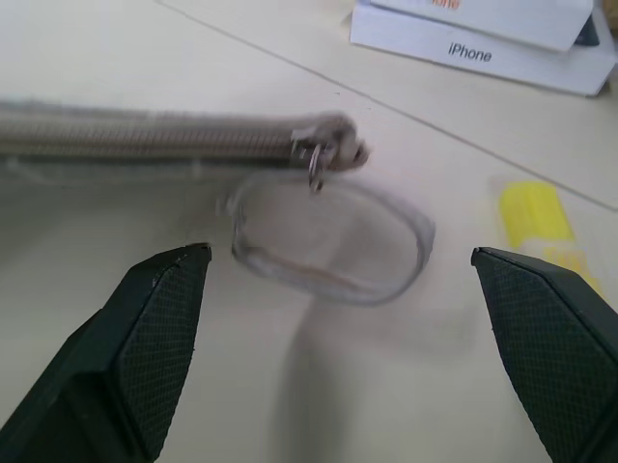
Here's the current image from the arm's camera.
Between the spot at (500, 61) and the spot at (174, 274), the one closer to the camera is the spot at (174, 274).
The direct distance between the spot at (500, 61) and the spot at (510, 71) works out to 1 cm.
The picture puts the spot at (510, 71) at a depth of 26 cm.
As for the spot at (154, 355) and the spot at (353, 88), the farther away is the spot at (353, 88).
The spot at (499, 170) has a depth from the camera of 20 cm.
A string stretched from the spot at (353, 88) to the spot at (154, 355) would measure 22 cm.
